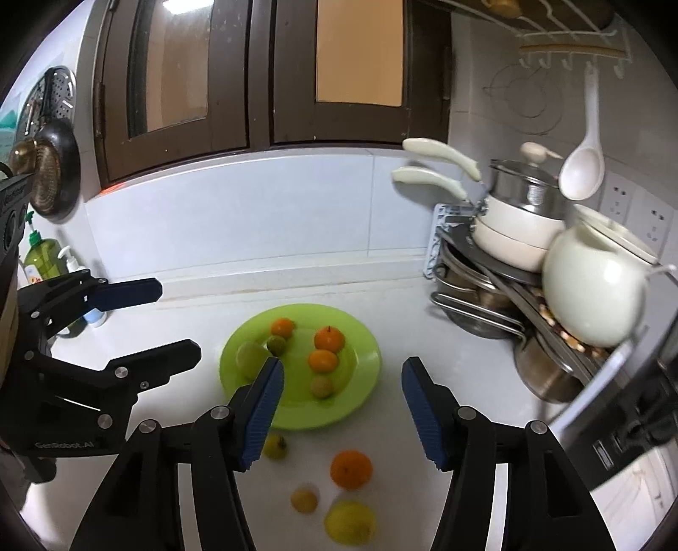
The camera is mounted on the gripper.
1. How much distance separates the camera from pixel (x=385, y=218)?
Approx. 471 millimeters
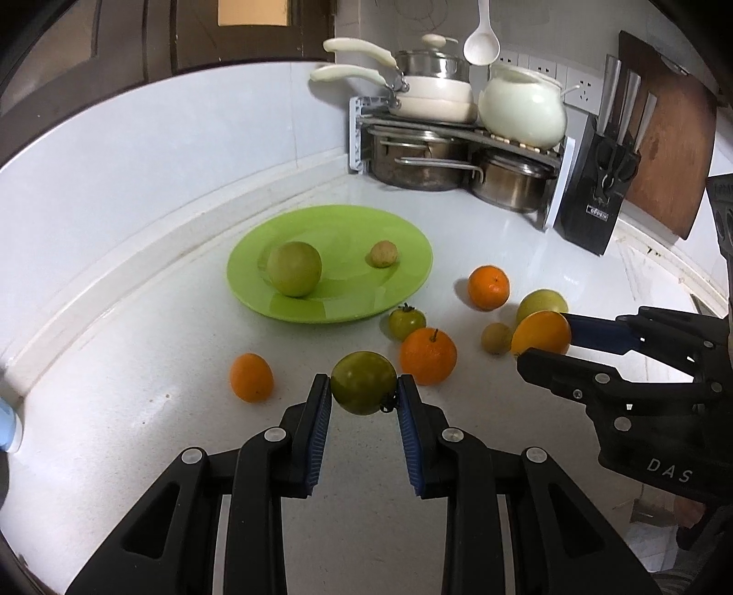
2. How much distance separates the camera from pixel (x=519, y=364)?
Approx. 122 millimeters
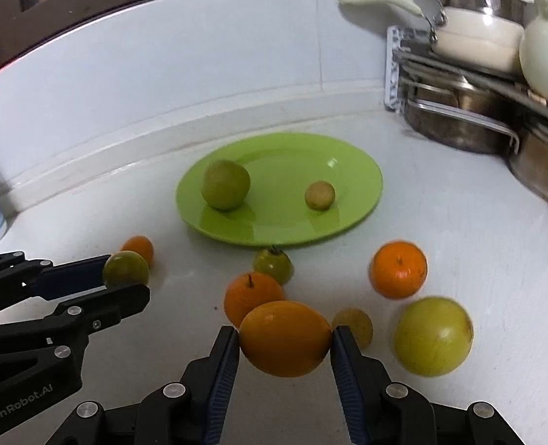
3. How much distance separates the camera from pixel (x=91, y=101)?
Approx. 374 millimeters
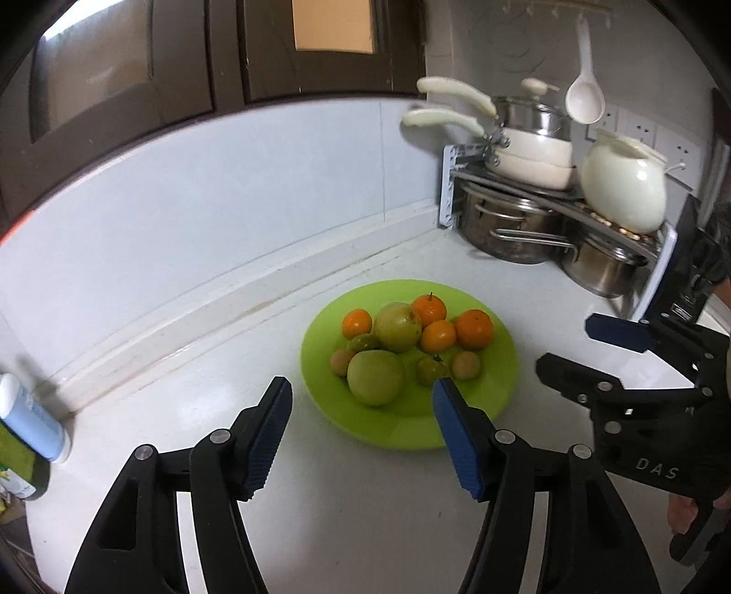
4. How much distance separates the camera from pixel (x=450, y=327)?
Approx. 271 millimeters
